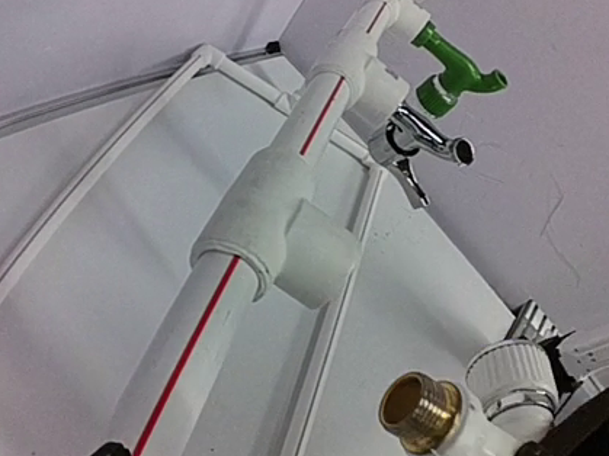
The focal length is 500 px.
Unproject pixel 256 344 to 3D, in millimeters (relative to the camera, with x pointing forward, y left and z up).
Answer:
(606, 60, -146)

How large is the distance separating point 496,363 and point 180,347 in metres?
0.116

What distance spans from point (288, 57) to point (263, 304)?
0.603 m

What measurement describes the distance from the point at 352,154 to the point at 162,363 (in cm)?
78.2

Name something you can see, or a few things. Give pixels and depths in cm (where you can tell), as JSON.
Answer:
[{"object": "white faucet", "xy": [499, 421]}, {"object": "green faucet", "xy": [455, 67], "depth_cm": 43.0}, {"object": "shiny brass thread", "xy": [414, 407]}]

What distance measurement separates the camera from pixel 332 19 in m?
0.922

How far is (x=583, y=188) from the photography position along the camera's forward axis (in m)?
0.743

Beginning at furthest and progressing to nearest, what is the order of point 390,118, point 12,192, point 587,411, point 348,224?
point 348,224 → point 12,192 → point 390,118 → point 587,411

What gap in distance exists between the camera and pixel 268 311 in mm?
642

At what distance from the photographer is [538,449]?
0.276 feet

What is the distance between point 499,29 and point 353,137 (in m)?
0.330

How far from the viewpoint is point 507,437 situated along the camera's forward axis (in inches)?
5.02

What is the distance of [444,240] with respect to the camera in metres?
0.907

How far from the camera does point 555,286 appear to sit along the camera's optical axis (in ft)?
2.770

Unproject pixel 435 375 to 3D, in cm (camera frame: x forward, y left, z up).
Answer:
(71.5, -19.8, -22.5)

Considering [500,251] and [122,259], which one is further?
[500,251]

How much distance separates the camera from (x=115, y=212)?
609 mm

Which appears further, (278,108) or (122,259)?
(278,108)
